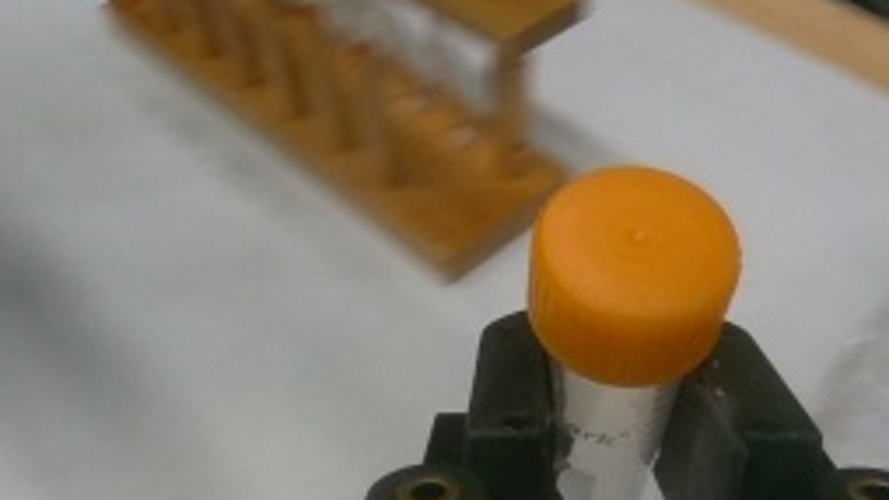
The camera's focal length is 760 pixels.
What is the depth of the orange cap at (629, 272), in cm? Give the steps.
True size: about 2.3 cm
Edges: (594, 379), (663, 174)
Size in pixels = sqrt((663 - 594)^2 + (379 - 174)^2) = 216 px
Depth = focal length * true size / size in pixels = 760 * 2.3 / 216 = 8.1 cm
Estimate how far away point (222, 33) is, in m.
0.310
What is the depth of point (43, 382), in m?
0.245
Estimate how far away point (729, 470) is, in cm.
7.5
